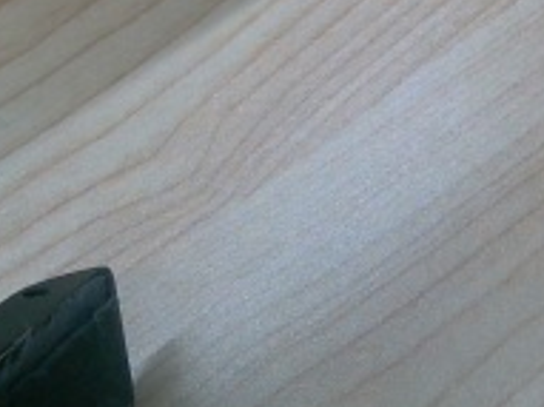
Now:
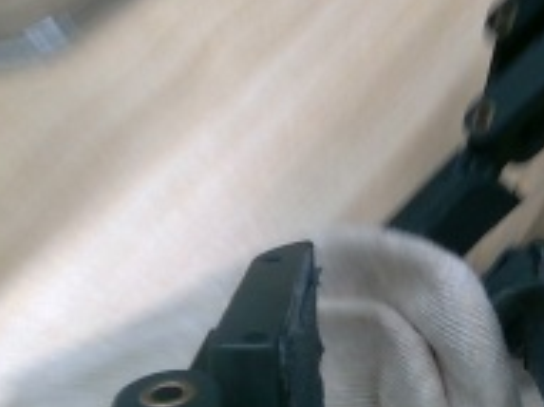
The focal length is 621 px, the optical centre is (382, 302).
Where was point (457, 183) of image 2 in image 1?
moved
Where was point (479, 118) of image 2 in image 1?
moved
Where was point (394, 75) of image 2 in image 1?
out of view
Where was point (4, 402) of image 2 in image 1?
out of view
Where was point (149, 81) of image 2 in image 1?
out of view
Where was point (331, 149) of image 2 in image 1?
out of view
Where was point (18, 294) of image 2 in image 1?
out of view
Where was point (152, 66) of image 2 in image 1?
out of view
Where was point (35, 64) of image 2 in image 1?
out of view
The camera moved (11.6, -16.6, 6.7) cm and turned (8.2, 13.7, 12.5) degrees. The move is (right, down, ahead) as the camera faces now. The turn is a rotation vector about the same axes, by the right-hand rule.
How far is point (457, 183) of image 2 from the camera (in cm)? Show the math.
Same point in image 1: it moved, so can't triangulate
Depth by eye: about 13.9 cm
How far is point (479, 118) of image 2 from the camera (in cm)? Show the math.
Same point in image 1: it moved, so can't triangulate
Depth by eye: about 13.7 cm
